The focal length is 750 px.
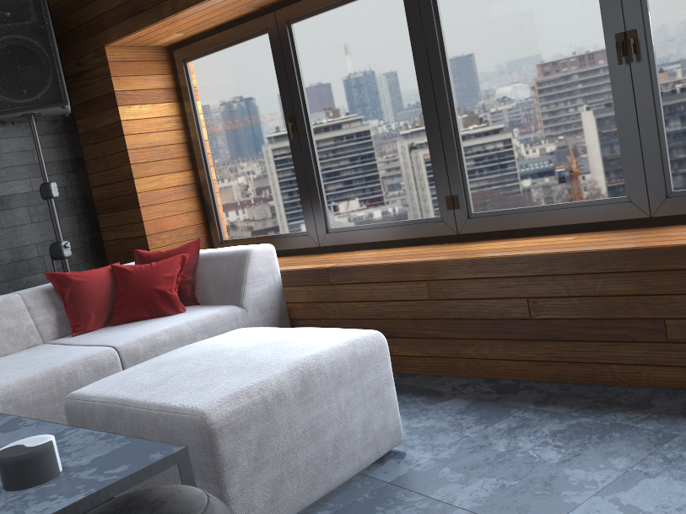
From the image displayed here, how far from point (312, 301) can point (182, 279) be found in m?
0.70

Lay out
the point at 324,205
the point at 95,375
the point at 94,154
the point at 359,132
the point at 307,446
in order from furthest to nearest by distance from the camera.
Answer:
the point at 94,154
the point at 324,205
the point at 359,132
the point at 95,375
the point at 307,446

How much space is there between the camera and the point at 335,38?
156 inches

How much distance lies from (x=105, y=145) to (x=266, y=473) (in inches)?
125

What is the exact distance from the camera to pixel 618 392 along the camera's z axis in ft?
9.01

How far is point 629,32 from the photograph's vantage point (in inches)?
115

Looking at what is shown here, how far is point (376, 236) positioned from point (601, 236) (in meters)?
1.33

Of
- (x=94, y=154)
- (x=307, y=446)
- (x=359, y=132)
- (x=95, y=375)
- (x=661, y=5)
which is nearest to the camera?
(x=307, y=446)

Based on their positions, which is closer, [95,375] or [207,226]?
[95,375]

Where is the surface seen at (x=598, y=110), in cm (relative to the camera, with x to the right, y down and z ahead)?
(108, -62, 311)

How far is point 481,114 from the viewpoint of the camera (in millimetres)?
3481

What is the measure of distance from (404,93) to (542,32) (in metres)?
0.79

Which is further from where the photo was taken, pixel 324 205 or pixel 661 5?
pixel 324 205

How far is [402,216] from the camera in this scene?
3.92m

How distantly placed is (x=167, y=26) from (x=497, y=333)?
2.59m

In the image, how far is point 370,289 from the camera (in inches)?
139

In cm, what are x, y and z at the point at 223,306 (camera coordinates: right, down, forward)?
(-59, 24, 370)

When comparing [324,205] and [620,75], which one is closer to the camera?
[620,75]

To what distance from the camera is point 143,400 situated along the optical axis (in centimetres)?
222

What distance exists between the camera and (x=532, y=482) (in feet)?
7.15

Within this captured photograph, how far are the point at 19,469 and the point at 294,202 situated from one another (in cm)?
287

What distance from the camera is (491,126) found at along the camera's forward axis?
11.3ft

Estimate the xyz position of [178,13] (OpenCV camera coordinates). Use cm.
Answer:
(-88, -130, 402)
